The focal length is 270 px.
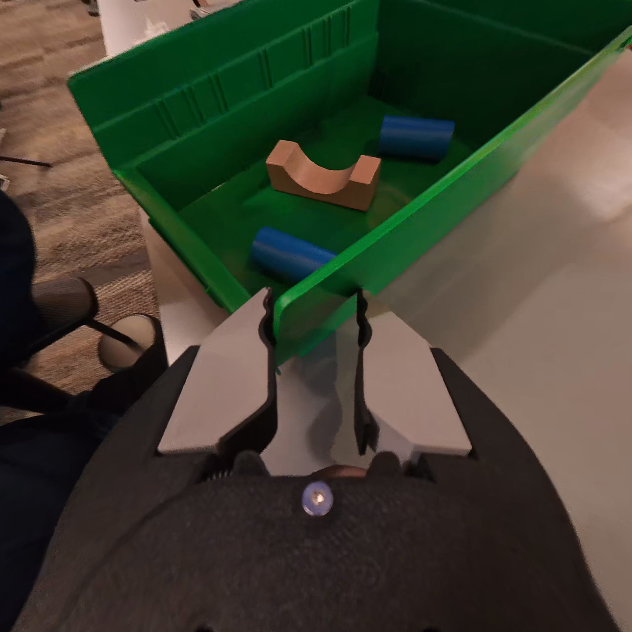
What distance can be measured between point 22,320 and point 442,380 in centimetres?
36.9

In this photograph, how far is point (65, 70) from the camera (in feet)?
6.719

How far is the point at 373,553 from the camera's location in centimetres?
4.3

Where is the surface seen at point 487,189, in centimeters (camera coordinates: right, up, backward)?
(11.6, 8.6, -17.9)

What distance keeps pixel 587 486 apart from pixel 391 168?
0.264 meters

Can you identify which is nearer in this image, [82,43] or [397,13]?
[397,13]

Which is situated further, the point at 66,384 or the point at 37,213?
the point at 37,213

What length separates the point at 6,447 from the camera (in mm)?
232

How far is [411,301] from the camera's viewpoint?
0.638 ft

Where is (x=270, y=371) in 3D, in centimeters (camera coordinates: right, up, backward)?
(-1.4, -1.7, -8.3)

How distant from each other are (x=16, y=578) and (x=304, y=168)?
1.193 ft

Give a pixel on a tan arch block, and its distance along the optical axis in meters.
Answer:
(325,177), 0.236 meters

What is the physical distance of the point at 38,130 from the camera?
1708 mm

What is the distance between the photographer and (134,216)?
1.308 meters

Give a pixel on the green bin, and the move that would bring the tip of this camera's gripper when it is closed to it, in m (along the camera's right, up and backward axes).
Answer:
[205, 102], offset (-0.085, 0.150, -0.052)

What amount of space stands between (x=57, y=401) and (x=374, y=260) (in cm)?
51.6

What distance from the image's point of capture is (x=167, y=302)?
208 mm

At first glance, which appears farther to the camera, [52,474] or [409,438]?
[52,474]

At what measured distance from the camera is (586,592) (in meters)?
0.042
